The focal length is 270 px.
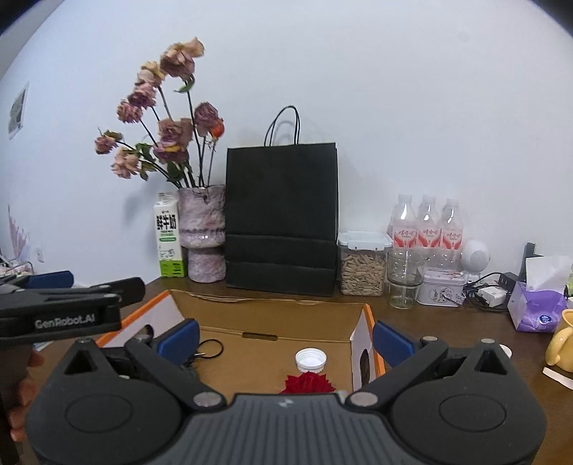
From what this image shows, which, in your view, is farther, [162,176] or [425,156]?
[162,176]

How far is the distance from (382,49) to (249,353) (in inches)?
29.45

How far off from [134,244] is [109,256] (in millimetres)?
177

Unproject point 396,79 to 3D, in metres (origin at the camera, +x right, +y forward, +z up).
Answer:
(0.272, 0.510, 0.444)

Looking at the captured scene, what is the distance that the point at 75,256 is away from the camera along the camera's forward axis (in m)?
0.957

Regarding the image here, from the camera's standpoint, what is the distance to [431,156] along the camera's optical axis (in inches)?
21.52

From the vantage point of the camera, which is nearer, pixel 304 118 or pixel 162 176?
pixel 304 118

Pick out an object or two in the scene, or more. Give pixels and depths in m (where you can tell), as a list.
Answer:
- brown tabletop (448,329): 0.413 m
- white cap (311,360): 0.340 m
- yellow cup (562,340)
- purple tissue pack (537,304)
- red flower (308,383): 0.269 m

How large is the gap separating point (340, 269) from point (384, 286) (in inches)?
4.76

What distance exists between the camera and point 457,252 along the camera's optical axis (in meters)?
0.545

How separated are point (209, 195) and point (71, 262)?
969 mm

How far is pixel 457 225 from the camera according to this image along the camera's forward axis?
0.538 meters

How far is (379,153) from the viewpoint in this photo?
1.898ft

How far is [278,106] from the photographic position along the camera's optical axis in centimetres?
60.2

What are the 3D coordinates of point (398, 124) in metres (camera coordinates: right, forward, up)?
(0.269, 0.546, 0.325)

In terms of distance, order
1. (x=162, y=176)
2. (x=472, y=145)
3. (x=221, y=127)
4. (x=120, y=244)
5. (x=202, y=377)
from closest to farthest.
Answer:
(x=202, y=377) < (x=221, y=127) < (x=472, y=145) < (x=162, y=176) < (x=120, y=244)

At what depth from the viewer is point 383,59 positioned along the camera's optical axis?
50.0 centimetres

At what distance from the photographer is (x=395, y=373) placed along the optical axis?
0.218ft
